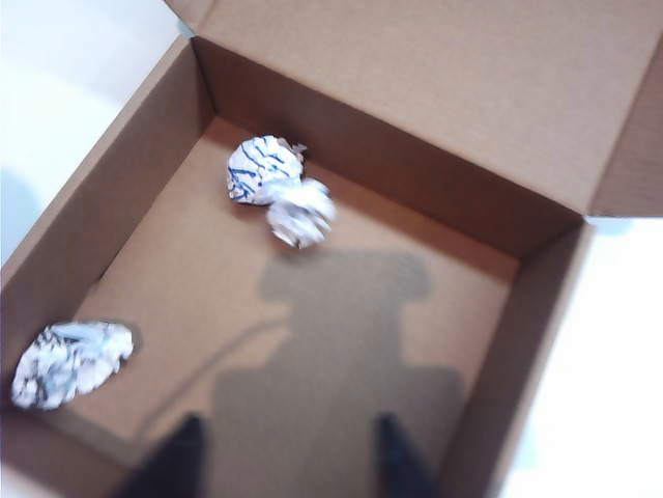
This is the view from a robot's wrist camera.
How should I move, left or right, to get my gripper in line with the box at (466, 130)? right
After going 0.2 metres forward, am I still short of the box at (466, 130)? no
